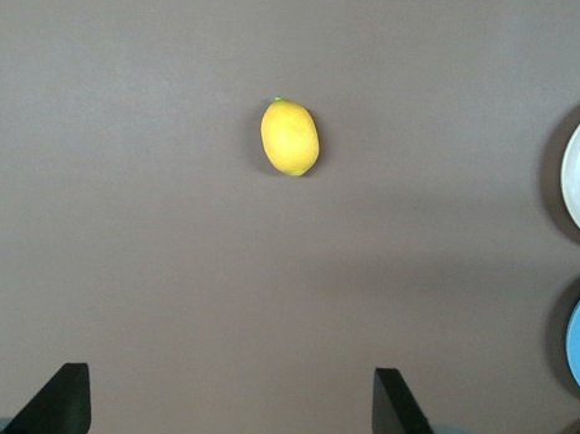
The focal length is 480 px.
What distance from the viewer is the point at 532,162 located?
0.600 meters

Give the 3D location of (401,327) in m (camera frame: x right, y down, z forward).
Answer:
(0.141, 0.141, 0.626)

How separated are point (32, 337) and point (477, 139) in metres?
0.617

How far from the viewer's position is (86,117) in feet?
1.889

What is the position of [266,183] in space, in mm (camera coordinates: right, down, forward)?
(-29, -42, 594)

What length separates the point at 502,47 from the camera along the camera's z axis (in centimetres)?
57.9

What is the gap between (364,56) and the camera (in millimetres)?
576

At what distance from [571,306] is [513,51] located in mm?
326

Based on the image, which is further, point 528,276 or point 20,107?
point 528,276

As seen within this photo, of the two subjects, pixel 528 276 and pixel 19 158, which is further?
pixel 528 276

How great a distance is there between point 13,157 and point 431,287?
549mm

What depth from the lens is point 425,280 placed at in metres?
0.618

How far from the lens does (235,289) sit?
2.008 feet

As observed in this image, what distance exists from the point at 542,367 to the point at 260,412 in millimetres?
368

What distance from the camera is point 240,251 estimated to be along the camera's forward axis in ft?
1.986

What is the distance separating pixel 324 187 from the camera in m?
0.597

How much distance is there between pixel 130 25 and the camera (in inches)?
22.13

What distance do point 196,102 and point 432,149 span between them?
29.3cm

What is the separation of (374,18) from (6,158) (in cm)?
48.1

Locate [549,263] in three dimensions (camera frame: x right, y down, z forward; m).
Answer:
(0.323, 0.057, 0.619)
